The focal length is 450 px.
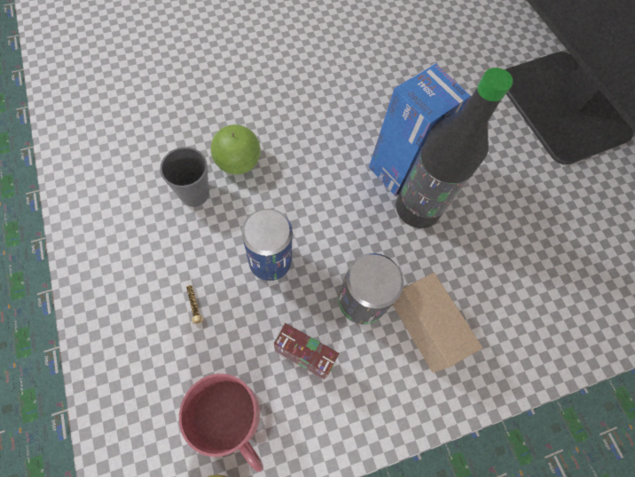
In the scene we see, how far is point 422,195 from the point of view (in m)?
0.641

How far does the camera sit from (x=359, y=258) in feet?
1.925

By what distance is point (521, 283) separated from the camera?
705mm

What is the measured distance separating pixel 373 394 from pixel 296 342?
14.5 centimetres

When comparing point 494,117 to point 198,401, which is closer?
point 198,401

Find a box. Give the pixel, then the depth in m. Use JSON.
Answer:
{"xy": [413, 123], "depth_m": 0.591}

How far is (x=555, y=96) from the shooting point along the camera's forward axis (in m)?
0.837

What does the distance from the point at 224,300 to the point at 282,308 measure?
0.284 ft

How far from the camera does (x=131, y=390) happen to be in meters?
0.609

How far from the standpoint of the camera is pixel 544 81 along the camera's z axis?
84.9 cm

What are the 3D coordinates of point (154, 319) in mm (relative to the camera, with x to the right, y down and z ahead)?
(-237, 118, 646)

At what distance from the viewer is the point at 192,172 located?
71.0 cm

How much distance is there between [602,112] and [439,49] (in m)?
0.317

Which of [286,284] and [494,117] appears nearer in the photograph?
[286,284]

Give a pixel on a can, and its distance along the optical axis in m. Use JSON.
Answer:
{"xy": [268, 243], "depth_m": 0.571}

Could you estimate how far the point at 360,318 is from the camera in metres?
0.627

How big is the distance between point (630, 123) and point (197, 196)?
693 millimetres

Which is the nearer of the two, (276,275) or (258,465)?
(258,465)

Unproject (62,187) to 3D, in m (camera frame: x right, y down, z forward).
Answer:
(-0.414, -0.082, 0.714)
